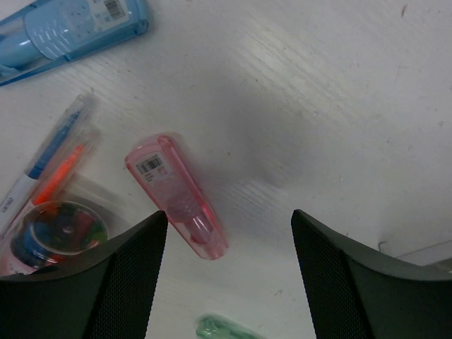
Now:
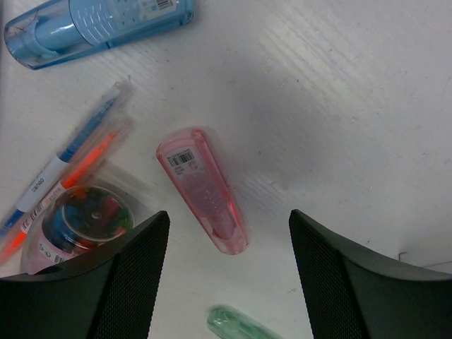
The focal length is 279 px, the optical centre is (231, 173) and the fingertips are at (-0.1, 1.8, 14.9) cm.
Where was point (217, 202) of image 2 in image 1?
[191, 206]
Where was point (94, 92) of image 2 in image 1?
[58, 106]
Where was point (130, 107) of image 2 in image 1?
[96, 119]
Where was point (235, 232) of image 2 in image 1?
[212, 235]
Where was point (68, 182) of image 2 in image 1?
[39, 199]
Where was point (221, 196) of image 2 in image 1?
[194, 199]
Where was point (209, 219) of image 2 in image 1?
[185, 224]
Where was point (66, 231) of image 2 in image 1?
[35, 247]
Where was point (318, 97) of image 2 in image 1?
[279, 95]
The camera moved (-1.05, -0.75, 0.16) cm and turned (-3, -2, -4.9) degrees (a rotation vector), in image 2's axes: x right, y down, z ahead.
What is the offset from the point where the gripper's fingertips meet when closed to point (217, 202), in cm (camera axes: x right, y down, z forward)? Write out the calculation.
In image 1: (191, 206)
Lens distortion: small
Corrected for the turn = (191, 206) rotated by (3, 2, 4.9) degrees = (199, 188)
Parallax in x = 199 − 217 = -18 px
Pixels from centre = 199 − 231 = -32 px
Depth = (focal length × move right − pixels from centre × move ahead) ÷ parallax = (279 × (-1.05) − (-32) × 0.16) ÷ (-18) = (-292.95 − (-5.12)) ÷ (-18) = -287.83 ÷ (-18) = 16.0 cm
Right of the camera = (x − centre x) × depth ÷ focal length = (217 − 231) × 16.0 ÷ 279 = -0.8 cm
Down from the camera = (y − centre y) × depth ÷ focal length = (202 − 173) × 16.0 ÷ 279 = 1.7 cm
Offset = (right, down, depth) − fingertips = (-0.8, 1.7, 16.0) − (-0.1, 1.8, 14.9) = (-0.7, -0.1, 1.1) cm
Is that point where the fingertips would close? maybe
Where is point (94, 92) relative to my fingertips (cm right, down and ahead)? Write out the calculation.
In image 1: (58, 106)
Lens distortion: small, but the parallax is too slight for a reliable depth
Estimated depth ≈ 13.8 cm
Right of the camera ≈ -6.9 cm
Down from the camera ≈ -4.1 cm
Offset = (right, down, depth) − fingertips = (-6.9, -4.1, 13.8) − (-0.1, 1.8, 14.9) = (-6.8, -5.9, -1.1) cm
Is that point where the fingertips would close? no
